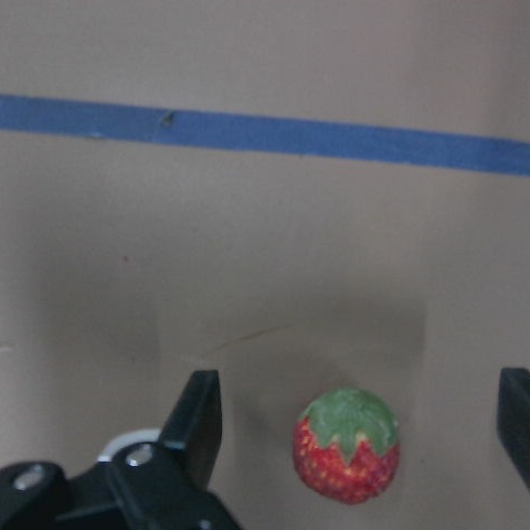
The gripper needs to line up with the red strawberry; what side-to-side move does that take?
left 4 mm
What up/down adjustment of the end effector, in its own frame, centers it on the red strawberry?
down 7 mm
